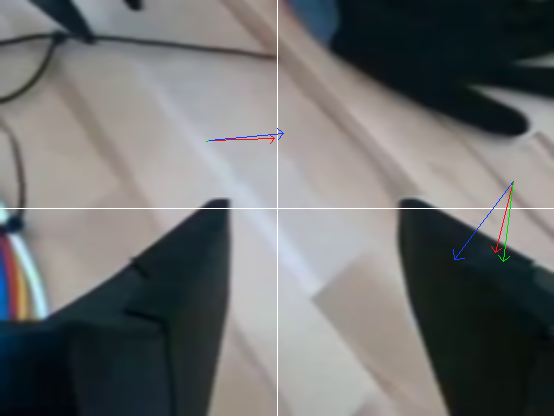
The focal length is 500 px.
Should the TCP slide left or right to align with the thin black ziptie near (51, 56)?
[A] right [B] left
[B] left
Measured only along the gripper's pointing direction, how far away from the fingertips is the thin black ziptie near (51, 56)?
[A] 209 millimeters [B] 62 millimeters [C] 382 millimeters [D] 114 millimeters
[A] 209 millimeters
